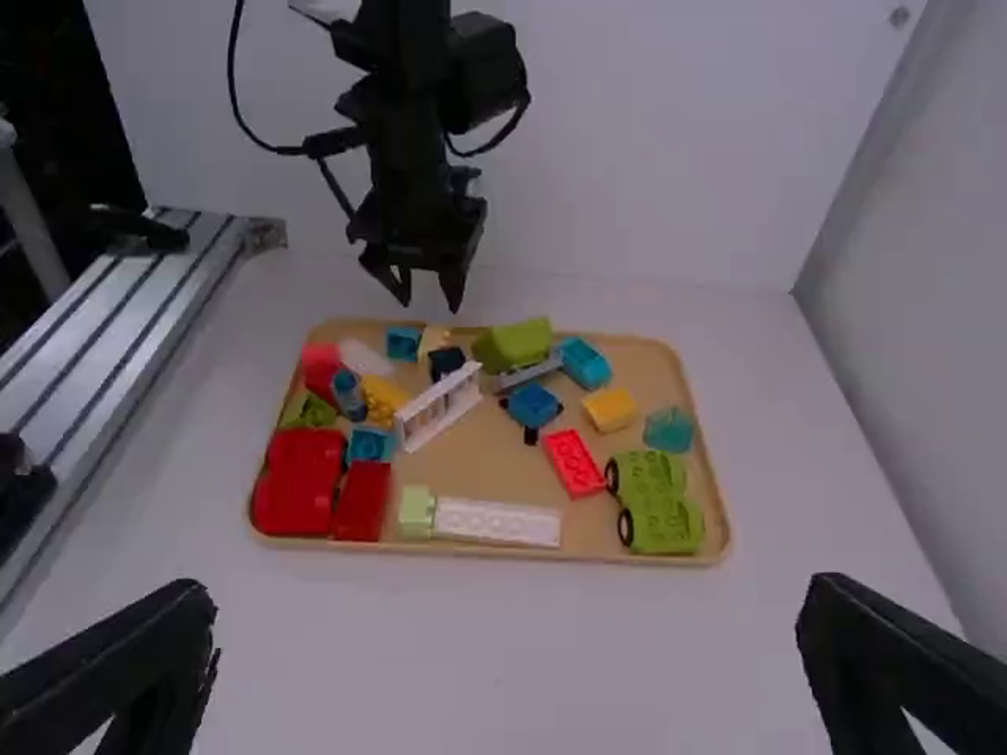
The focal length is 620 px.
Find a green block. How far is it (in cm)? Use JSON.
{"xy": [520, 345], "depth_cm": 56.1}
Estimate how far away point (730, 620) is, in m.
0.45
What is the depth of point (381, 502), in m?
0.47
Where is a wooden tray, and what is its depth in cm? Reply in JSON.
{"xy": [449, 464], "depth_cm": 52.3}
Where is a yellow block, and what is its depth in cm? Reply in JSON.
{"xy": [609, 408], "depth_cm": 56.1}
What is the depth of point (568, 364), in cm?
60.5
